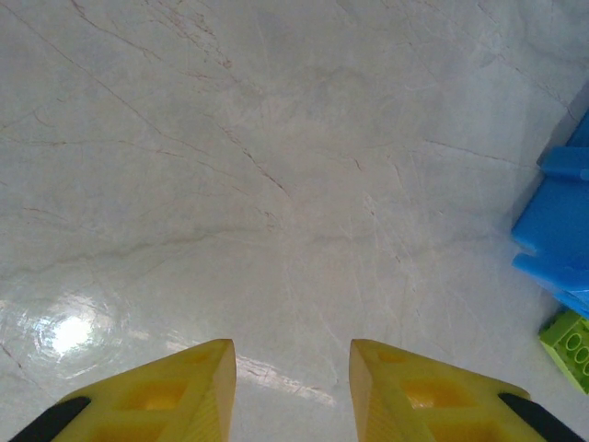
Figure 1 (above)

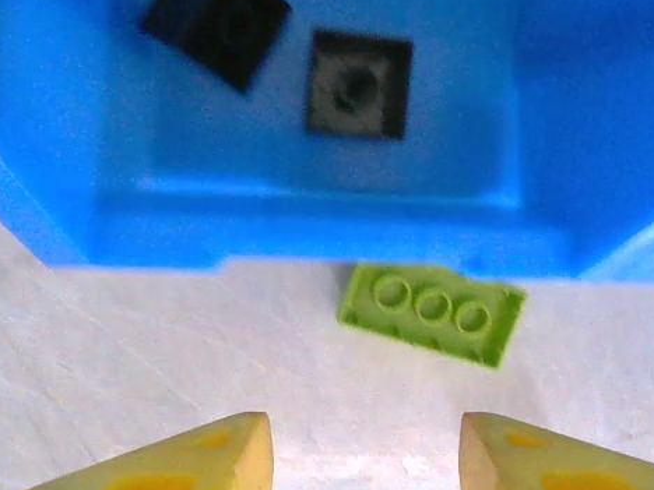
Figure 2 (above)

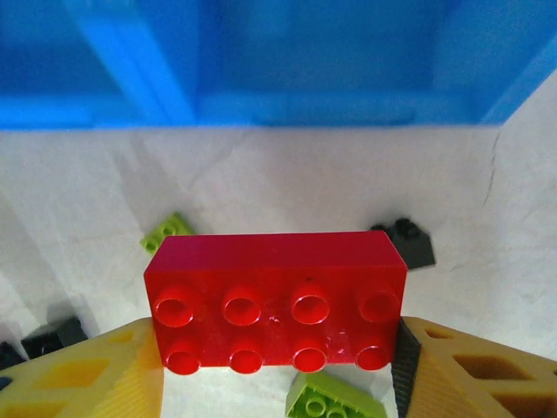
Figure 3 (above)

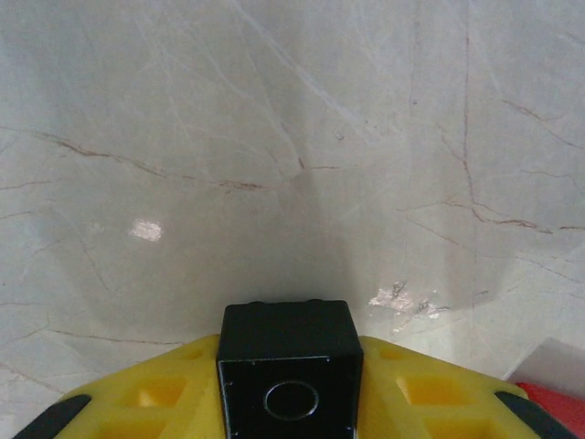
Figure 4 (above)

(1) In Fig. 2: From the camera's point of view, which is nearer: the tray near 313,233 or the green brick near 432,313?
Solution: The tray
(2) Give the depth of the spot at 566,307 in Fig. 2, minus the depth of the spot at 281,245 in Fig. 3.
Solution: 4.8 inches
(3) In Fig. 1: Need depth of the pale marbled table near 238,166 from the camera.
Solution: Roughly 6.6 inches
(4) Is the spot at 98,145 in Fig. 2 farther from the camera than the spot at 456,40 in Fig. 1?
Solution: No
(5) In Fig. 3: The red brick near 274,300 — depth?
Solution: Roughly 3.3 inches
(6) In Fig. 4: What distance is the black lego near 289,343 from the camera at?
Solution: Roughly 3.2 inches
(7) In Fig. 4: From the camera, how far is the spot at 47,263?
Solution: Roughly 3.5 inches
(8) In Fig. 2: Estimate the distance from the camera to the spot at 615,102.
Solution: Roughly 5.3 inches
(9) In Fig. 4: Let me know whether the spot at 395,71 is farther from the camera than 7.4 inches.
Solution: No
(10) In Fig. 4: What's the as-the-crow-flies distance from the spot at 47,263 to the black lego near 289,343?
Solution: Roughly 2.5 inches
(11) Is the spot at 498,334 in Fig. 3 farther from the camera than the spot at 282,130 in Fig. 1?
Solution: Yes
